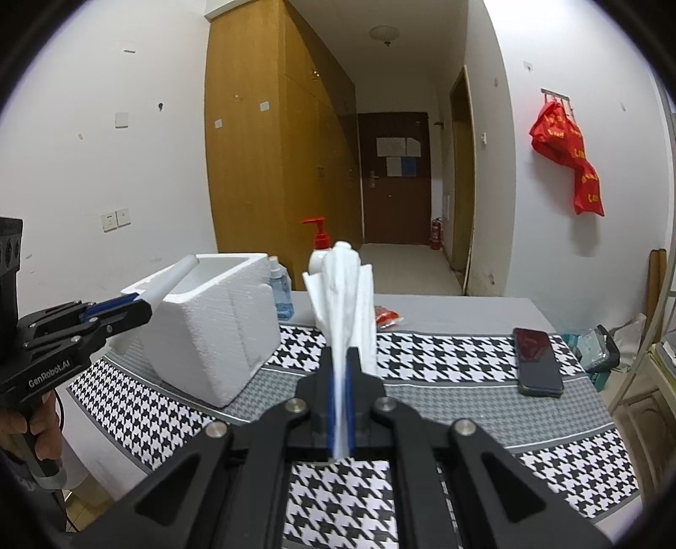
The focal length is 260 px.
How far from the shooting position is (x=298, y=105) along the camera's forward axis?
1.45m

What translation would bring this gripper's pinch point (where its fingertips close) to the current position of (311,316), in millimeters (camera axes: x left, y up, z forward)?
(56, -24, 392)

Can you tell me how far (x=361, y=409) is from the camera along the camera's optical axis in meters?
0.08

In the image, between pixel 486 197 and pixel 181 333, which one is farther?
pixel 486 197

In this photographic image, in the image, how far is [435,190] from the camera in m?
3.44

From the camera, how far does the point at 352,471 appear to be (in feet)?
0.71

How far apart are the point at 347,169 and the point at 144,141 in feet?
7.89

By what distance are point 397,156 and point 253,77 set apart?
2.70 meters

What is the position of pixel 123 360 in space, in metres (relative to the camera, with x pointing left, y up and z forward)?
(0.445, -0.152, 0.380)

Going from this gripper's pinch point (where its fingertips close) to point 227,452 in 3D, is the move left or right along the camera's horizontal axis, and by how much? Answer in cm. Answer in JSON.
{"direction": "left", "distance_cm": 3.2}

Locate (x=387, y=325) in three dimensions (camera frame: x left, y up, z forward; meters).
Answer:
(-0.087, -0.068, 0.457)

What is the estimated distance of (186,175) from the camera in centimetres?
130.7

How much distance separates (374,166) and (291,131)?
94.85 inches

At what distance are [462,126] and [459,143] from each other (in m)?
0.21

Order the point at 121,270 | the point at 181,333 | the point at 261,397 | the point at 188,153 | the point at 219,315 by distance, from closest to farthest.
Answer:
the point at 181,333 → the point at 219,315 → the point at 261,397 → the point at 121,270 → the point at 188,153

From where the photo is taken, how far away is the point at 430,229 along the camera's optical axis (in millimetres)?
3689

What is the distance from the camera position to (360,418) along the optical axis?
0.07 m

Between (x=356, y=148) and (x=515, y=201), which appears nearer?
(x=515, y=201)

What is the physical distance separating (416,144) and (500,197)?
254.3 centimetres

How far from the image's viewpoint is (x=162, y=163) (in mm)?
1105

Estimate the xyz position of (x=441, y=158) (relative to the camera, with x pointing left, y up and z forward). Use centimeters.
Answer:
(-149.1, 187.2, 322.2)

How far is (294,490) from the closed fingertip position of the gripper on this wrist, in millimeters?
183

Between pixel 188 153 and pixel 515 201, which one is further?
pixel 188 153

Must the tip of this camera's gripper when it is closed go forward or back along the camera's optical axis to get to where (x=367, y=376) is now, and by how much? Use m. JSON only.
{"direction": "back", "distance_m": 0.033}

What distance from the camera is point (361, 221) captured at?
12.464ft

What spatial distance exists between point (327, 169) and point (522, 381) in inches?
89.73

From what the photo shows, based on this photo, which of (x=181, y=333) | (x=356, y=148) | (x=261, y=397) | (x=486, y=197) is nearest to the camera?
(x=181, y=333)
